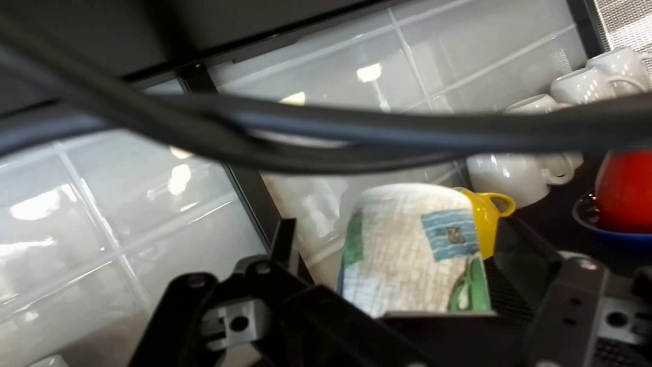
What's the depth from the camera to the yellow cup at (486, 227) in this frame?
36.8 centimetres.
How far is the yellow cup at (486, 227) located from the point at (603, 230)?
9.4 centimetres.
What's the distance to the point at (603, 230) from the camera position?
30.0 centimetres.
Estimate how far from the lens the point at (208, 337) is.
10.4 centimetres.
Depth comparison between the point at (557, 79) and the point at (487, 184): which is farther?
The point at (557, 79).
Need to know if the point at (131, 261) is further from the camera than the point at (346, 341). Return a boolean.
True
